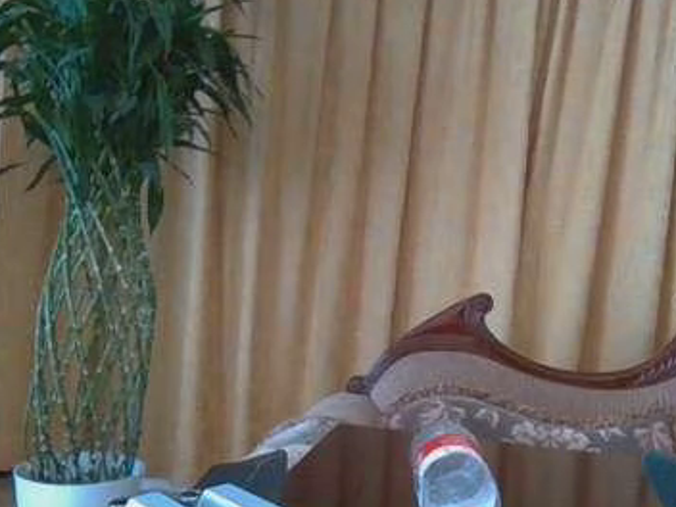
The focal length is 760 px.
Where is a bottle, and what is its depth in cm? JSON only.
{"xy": [456, 479], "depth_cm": 58.3}
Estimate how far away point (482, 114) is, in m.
2.530
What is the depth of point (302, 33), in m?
2.569
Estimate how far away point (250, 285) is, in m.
2.576
